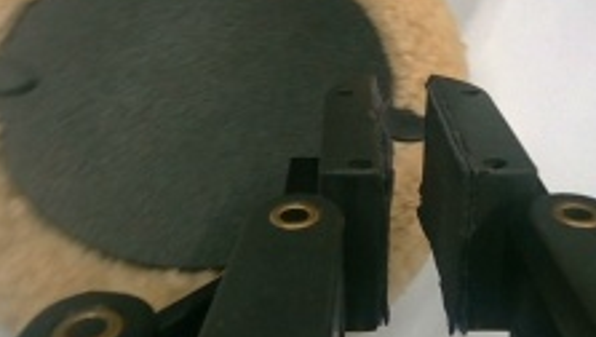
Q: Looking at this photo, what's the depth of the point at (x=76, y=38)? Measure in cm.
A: About 14.2 centimeters from the camera.
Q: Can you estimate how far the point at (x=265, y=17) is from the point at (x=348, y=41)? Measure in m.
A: ~0.021 meters
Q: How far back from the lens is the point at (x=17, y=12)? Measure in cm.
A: The depth is 14.3 centimeters.
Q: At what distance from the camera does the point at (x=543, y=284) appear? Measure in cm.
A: Somewhere near 6.6 centimeters.
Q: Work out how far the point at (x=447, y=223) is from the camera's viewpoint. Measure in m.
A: It's 0.087 meters away.
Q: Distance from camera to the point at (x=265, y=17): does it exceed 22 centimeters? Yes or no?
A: no
